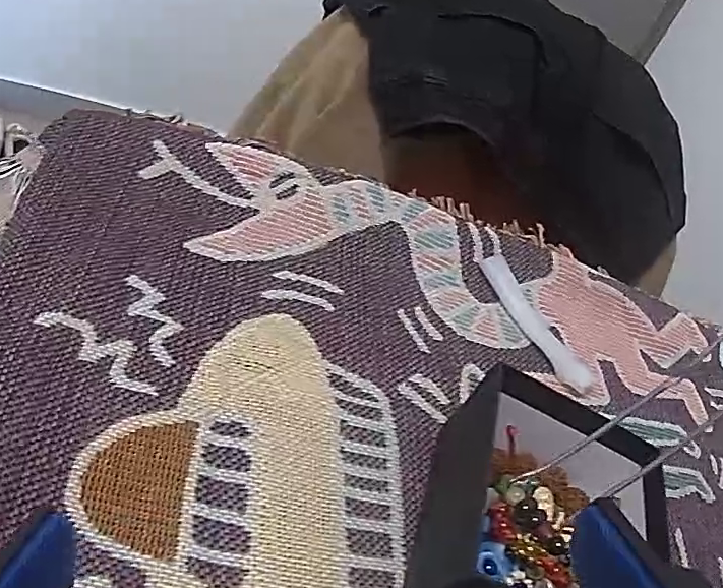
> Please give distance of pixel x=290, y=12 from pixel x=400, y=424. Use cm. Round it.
145
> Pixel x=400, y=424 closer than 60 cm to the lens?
Yes.
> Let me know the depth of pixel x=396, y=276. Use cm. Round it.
40
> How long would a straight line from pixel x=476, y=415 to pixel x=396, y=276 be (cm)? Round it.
15
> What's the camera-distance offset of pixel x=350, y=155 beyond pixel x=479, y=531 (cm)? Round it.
35
